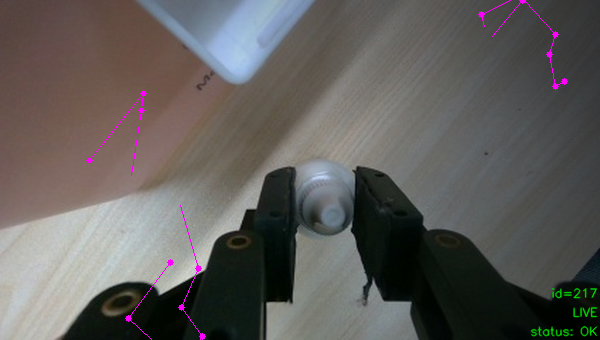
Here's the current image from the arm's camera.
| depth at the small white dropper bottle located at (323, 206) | 87 mm |
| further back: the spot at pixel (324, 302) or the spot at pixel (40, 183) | the spot at pixel (324, 302) |
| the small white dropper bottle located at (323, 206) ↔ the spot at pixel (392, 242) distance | 23 mm |
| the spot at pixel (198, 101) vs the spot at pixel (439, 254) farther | the spot at pixel (198, 101) |
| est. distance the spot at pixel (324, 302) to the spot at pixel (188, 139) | 116 mm |
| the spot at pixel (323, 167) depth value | 101 mm |
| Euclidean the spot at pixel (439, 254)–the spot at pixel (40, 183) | 102 mm |
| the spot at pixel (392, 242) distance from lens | 70 mm |
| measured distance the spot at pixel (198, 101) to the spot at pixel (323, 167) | 72 mm |
